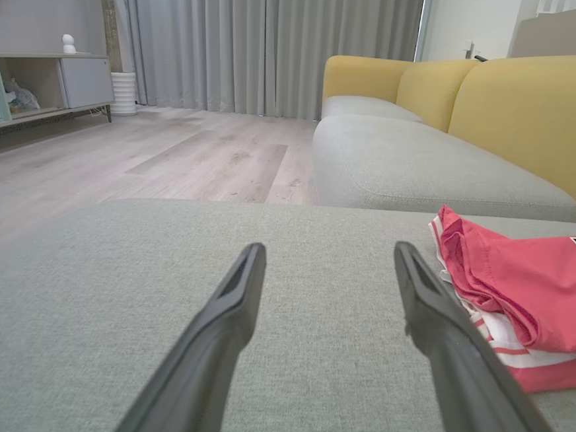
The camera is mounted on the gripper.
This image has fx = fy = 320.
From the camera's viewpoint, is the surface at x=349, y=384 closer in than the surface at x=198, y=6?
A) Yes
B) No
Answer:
A) Yes
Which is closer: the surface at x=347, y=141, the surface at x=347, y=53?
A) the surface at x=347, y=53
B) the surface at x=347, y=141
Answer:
B) the surface at x=347, y=141
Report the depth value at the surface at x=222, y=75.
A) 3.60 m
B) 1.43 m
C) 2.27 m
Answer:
A) 3.60 m
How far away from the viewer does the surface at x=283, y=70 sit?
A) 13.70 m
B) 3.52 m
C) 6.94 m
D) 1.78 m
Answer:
B) 3.52 m
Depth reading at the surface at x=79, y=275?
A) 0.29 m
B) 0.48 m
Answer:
A) 0.29 m
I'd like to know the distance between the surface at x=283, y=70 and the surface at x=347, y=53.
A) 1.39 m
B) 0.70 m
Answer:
B) 0.70 m
